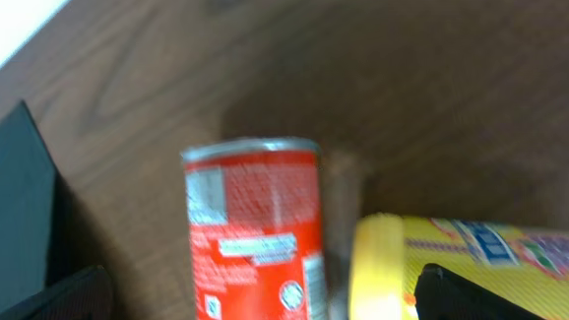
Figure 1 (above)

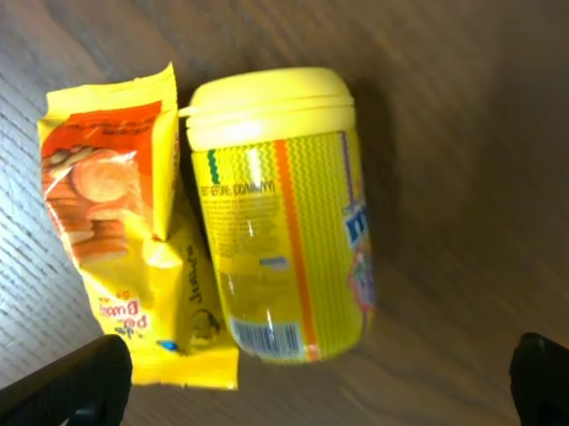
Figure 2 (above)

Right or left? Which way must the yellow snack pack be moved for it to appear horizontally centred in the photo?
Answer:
right
